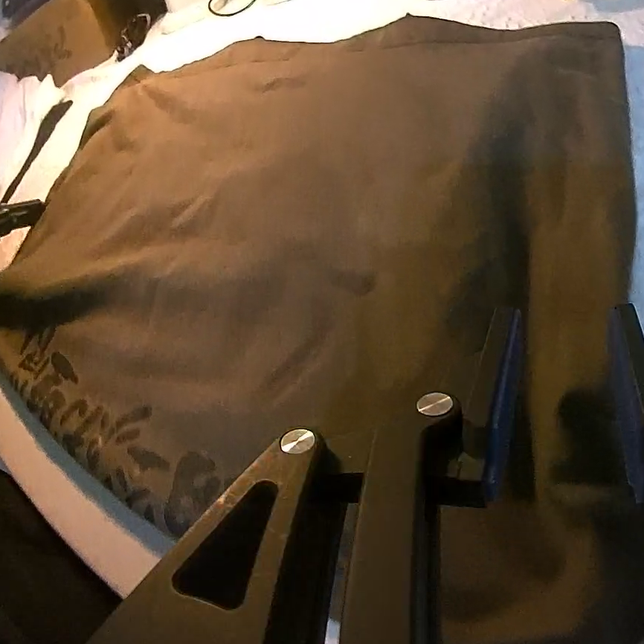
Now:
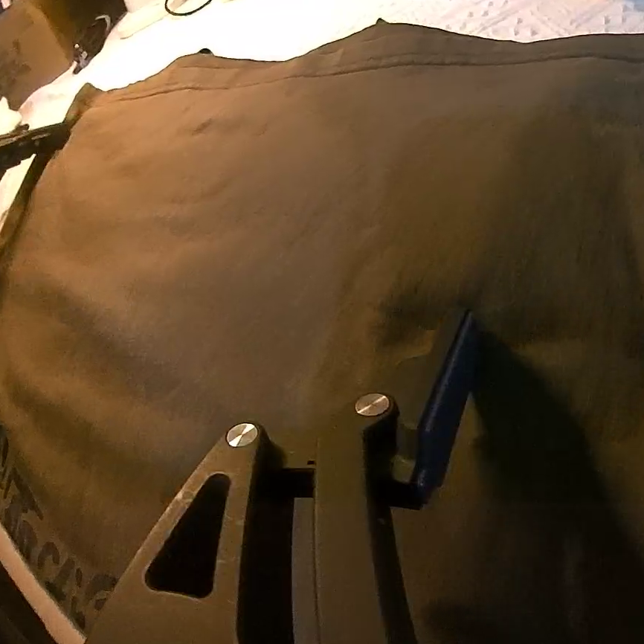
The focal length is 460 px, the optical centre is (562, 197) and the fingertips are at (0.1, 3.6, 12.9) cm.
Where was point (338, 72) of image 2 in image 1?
[380, 48]
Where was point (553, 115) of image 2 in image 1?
[530, 80]
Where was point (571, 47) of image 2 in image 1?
[545, 31]
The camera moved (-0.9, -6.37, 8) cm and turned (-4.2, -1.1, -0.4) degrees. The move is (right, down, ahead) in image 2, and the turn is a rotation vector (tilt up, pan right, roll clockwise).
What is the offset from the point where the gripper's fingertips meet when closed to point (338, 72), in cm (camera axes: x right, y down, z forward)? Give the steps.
Same point in image 1: (380, 48)
Lens distortion: too large to triangulate
Depth ≈ 21.1 cm
Right of the camera ≈ -11.6 cm
Down from the camera ≈ -6.4 cm
Offset = (right, down, depth) − fingertips = (-11.6, -6.4, 21.1) − (0.1, 3.6, 12.9) = (-11.7, -10.0, 8.2) cm
Is that point where the fingertips would close? no
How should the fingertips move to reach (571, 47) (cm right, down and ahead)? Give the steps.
Same point in image 1: (545, 31)
Lens distortion: too large to triangulate
Depth ≈ 21.2 cm
Right of the camera ≈ 0.4 cm
Down from the camera ≈ -7.1 cm
Offset = (right, down, depth) − fingertips = (0.4, -7.1, 21.2) − (0.1, 3.6, 12.9) = (0.3, -10.7, 8.3) cm
Is that point where the fingertips would close? no
